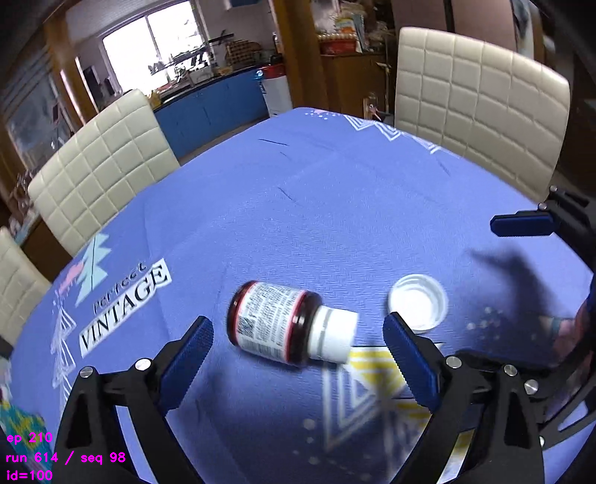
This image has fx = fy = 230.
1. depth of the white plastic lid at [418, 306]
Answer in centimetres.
Approximately 13.2 centimetres.
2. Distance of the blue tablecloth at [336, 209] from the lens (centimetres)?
Estimated at 21.1 centimetres.
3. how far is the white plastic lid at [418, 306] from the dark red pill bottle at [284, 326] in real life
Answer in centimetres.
Looks like 8.8 centimetres.
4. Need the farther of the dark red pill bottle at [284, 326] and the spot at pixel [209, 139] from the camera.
The more distant is the spot at pixel [209, 139].
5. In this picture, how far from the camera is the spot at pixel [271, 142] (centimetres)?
Roughly 33.1 centimetres from the viewpoint.
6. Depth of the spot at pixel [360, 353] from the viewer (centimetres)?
Roughly 13.1 centimetres.
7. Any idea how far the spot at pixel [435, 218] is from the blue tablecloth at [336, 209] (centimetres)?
Approximately 9.6 centimetres.
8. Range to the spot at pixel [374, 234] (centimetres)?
It's 18.5 centimetres away.
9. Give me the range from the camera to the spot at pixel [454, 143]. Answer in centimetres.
Close to 37.2 centimetres.
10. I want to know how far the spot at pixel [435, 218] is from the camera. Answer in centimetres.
Its depth is about 18.2 centimetres.
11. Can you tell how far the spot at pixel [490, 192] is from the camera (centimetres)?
The camera is 19.1 centimetres from the spot at pixel [490, 192].
